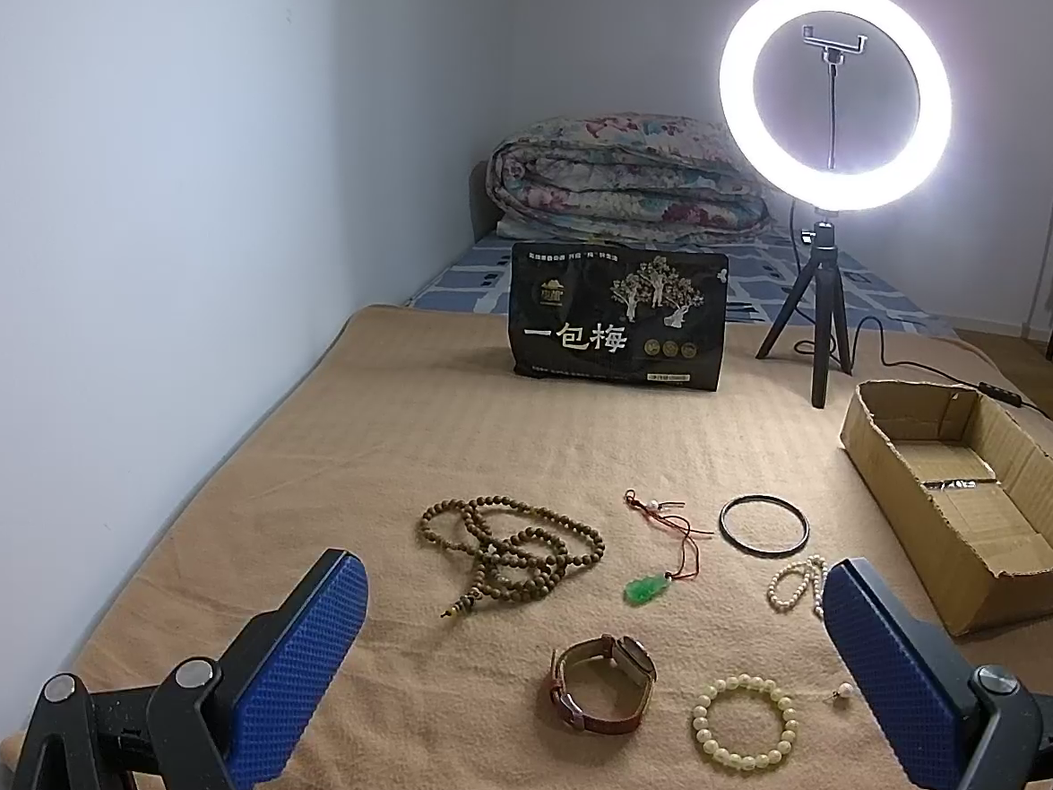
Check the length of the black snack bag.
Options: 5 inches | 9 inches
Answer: 9 inches
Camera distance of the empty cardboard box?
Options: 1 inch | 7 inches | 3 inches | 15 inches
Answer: 15 inches
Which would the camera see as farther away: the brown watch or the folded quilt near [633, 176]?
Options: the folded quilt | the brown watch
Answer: the folded quilt
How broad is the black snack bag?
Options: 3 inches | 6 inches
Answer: 6 inches
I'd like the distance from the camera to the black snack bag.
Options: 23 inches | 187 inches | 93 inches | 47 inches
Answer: 23 inches
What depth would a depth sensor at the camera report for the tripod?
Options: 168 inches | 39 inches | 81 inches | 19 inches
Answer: 19 inches
